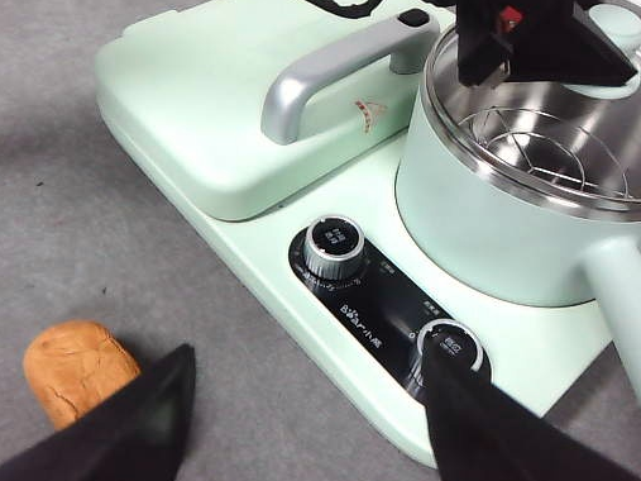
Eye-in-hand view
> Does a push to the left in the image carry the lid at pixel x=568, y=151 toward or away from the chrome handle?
toward
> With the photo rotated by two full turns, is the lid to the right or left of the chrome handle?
right
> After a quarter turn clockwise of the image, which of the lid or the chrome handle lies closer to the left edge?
the lid
